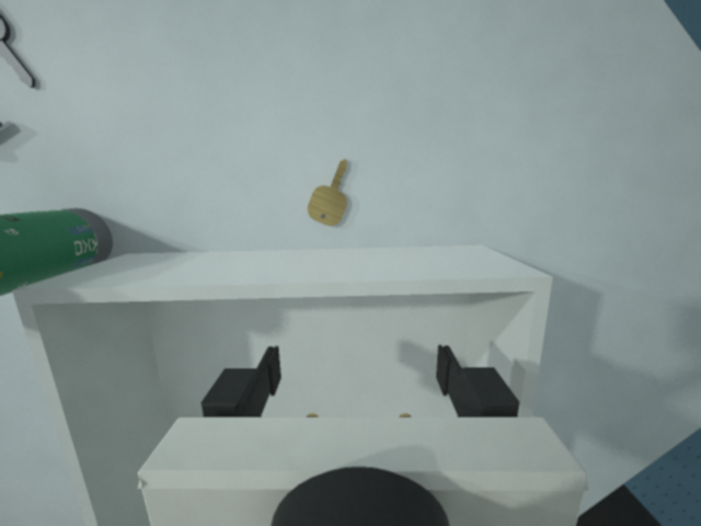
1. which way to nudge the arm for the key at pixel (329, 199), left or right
left
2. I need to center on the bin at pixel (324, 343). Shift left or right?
left
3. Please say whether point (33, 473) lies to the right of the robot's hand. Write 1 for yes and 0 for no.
0
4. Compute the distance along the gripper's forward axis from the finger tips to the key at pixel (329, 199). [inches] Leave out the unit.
3.2
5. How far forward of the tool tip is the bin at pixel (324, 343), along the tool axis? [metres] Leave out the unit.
0.079
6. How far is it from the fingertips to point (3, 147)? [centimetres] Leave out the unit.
29.1
